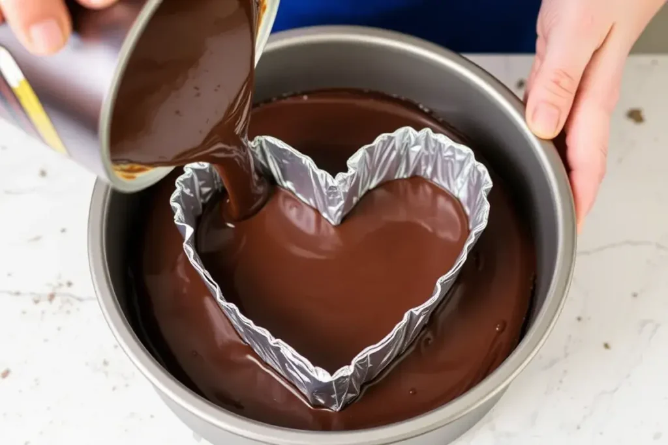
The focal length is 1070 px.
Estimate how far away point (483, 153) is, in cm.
56.7
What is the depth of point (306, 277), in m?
0.526
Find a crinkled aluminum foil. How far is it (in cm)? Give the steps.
Location: (336, 207)
Edges: (242, 335), (448, 138)
Apparent span = sqrt((448 - 242)^2 + (335 - 138)^2) = 285 px
Real span: about 14.0 cm
Depth = focal length * real span / apparent span = 1070 * 14.0 / 285 = 52.6 cm
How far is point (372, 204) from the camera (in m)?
0.547
